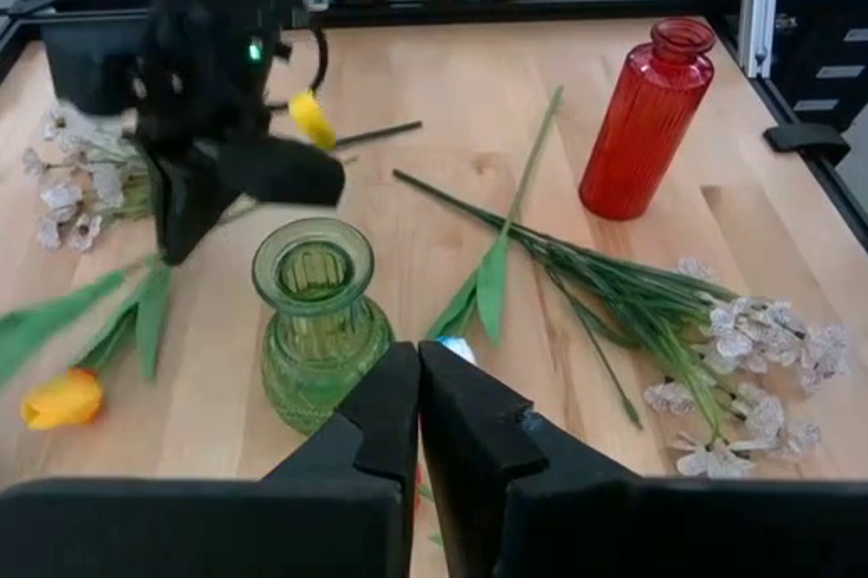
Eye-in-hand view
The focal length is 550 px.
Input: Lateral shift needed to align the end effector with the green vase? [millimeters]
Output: left by 29 millimeters
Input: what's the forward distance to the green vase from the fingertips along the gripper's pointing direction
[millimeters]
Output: around 124 millimeters
